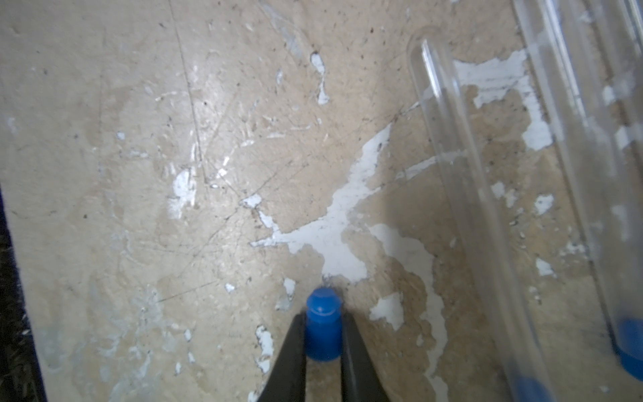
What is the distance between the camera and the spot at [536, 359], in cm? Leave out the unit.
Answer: 10.3
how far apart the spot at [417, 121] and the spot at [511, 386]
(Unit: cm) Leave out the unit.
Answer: 11.8
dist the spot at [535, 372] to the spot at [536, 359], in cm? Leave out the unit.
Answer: 0.6
